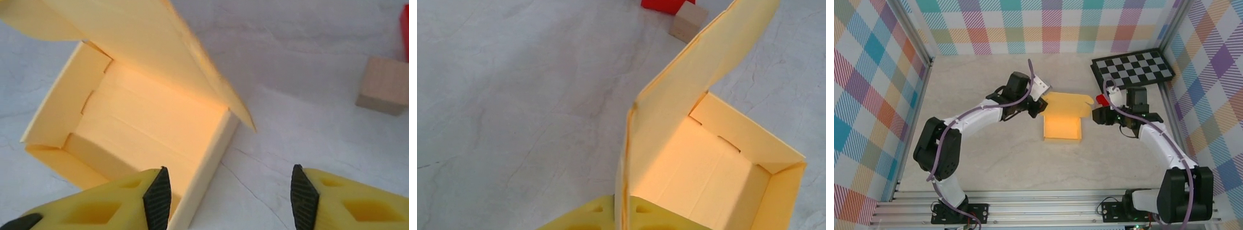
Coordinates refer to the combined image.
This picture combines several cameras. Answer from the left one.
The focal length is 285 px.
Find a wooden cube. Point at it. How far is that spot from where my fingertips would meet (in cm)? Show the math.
Where the fingertips would meet: at (230, 184), depth: about 9.3 cm
Wooden cube: at (387, 85), depth: about 18.7 cm
Forward = object depth - fingertip depth = 18.7 - 9.3 = 9.4 cm
Right of the fingertips: about 10.5 cm
Down from the fingertips: about -3.0 cm
Distance = sqrt(forward^2 + right^2 + down^2) = sqrt(9.4^2 + 10.5^2 + (-3.0)^2) = 14.4 cm
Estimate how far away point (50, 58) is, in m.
0.345
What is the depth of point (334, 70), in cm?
23.2
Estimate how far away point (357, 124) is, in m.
0.213
